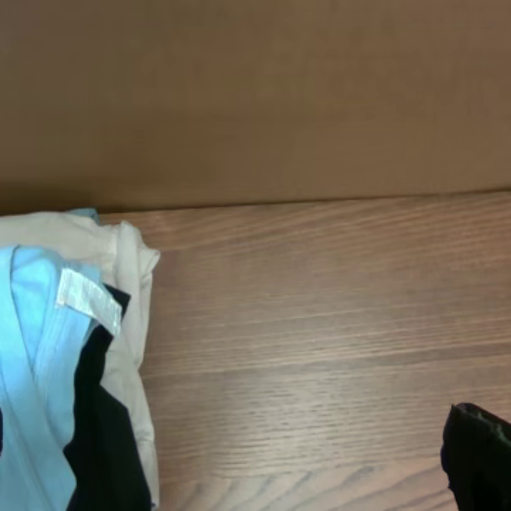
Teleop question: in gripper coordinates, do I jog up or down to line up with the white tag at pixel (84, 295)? down
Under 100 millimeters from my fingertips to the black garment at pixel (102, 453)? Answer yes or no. no
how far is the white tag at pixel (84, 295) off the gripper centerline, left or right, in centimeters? left: 8.5 centimeters
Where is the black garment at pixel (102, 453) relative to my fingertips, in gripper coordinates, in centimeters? left: 7.6 centimeters / down: 16.3 centimeters / forward: 13.2 centimeters
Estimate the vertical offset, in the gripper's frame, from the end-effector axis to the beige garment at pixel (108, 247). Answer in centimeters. down: 9.0 centimeters
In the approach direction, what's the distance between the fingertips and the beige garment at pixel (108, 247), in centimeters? 27.7 centimeters
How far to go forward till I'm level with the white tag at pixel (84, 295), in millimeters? 168 millimeters
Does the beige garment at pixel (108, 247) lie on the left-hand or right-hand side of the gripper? left
